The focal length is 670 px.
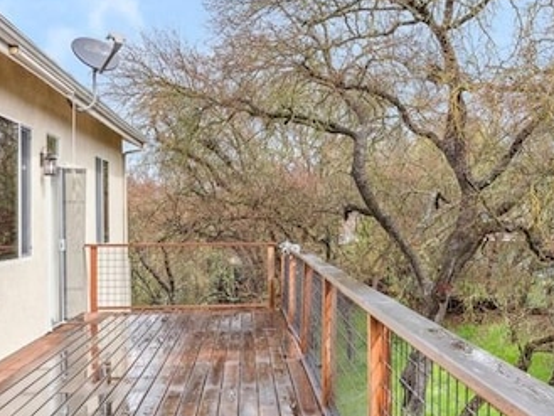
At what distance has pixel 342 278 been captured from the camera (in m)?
3.87

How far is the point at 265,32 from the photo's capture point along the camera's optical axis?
852 cm

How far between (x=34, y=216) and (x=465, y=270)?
6252mm

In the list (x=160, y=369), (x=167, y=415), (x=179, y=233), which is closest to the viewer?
(x=167, y=415)

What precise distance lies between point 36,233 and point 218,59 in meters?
3.87

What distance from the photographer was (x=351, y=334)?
352cm

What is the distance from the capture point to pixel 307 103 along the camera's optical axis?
945cm

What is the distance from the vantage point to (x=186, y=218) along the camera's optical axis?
14.1m

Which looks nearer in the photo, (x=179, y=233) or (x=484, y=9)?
(x=484, y=9)

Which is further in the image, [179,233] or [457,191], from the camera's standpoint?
[179,233]

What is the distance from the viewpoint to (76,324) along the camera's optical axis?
797cm

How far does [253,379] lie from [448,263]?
5.10 meters

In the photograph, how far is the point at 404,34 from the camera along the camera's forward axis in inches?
348

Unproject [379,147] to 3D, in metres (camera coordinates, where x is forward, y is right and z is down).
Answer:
(10.64, 1.64, -0.96)

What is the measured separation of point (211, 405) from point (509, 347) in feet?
30.6

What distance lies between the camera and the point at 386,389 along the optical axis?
99.5 inches

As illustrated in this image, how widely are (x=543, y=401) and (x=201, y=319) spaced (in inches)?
292

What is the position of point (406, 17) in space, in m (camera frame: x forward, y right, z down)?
(8.78, 1.70, -2.47)

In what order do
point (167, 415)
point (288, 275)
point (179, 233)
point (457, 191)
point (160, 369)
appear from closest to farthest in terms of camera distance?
point (167, 415) < point (160, 369) < point (288, 275) < point (457, 191) < point (179, 233)

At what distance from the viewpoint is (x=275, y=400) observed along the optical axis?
443cm

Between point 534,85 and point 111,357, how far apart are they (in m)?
5.27

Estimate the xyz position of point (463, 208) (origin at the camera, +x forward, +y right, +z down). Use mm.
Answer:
(9136, 2581, 0)

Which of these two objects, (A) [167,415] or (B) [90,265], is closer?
(A) [167,415]
